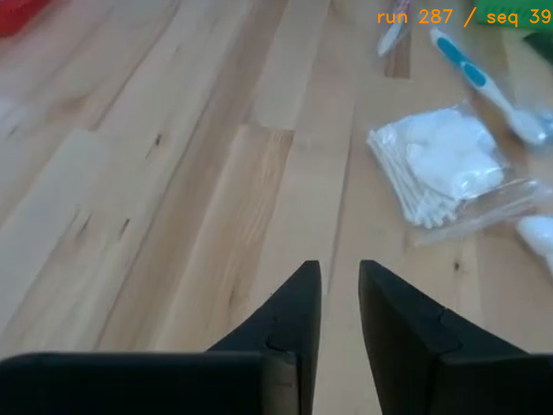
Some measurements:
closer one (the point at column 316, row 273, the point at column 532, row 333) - The point at column 316, row 273.
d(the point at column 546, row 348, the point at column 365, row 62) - 27 centimetres.
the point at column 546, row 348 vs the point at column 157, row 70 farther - The point at column 157, row 70.
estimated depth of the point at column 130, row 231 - 25 centimetres.
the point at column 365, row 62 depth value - 34 centimetres.
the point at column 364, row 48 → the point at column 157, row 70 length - 19 centimetres.
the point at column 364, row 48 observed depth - 35 centimetres.
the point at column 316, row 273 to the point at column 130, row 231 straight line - 19 centimetres.
